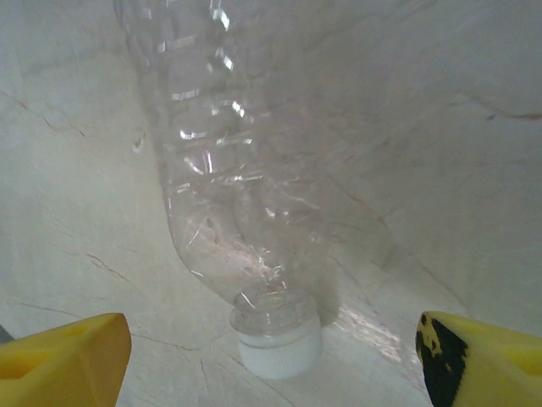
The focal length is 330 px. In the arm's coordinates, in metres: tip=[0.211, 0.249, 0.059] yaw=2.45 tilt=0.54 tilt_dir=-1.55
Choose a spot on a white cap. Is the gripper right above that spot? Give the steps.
White cap: pixel (279, 343)
Where the gripper would land: (298, 300)
Gap right in the image ≈ -0.005 m
Gap up in the image ≈ -0.013 m
Image right, in the arm's axes = (cos(yaw), sin(yaw)) = (cos(2.45), sin(2.45)) = (-0.770, 0.638)
Image up, in the arm's axes = (-sin(yaw), cos(yaw)) = (-0.638, -0.770)
Move = gap right · image right + gap up · image up = -0.005 · (-0.770, 0.638) + (-0.013) · (-0.638, -0.770) = (0.012, 0.007) m
Goal = tip + move = (0.211, 0.249) + (0.012, 0.007) = (0.223, 0.256) m
Distance to move = √(0.012² + 0.007²) = 0.014 m
Lined up (within 0.02 m)? 0.014 < 0.02, so yes
